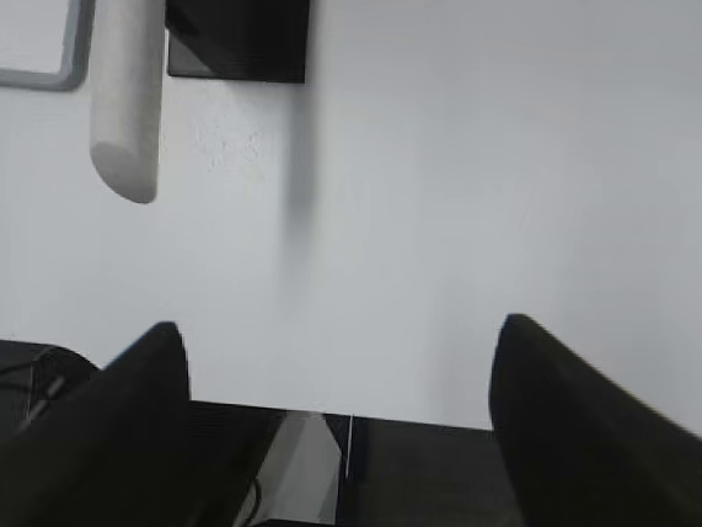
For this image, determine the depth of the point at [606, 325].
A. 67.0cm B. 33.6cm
B
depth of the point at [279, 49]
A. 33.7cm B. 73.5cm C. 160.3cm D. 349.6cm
A
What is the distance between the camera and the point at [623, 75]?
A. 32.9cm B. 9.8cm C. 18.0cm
A
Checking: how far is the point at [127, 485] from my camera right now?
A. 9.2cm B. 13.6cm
A
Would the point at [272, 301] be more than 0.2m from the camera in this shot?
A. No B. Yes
B
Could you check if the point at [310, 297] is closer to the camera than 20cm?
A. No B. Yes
A
